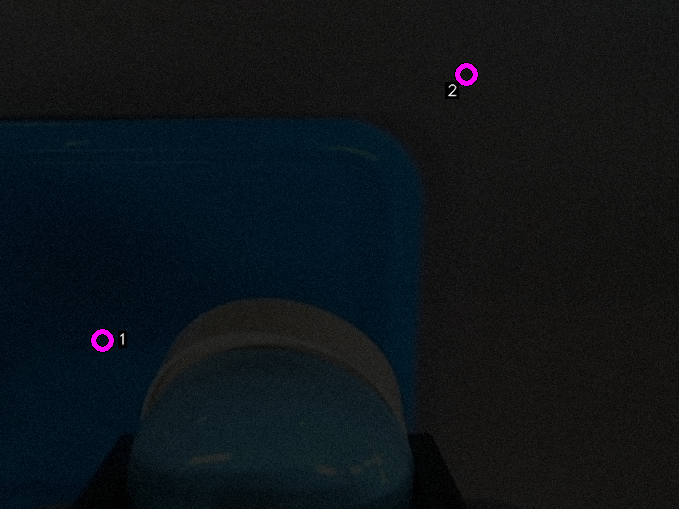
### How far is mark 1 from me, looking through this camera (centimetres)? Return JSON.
{"estimate_cm": 34.3}

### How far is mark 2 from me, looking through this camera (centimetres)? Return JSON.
{"estimate_cm": 29.9}

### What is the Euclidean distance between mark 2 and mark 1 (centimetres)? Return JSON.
{"estimate_cm": 23.2}

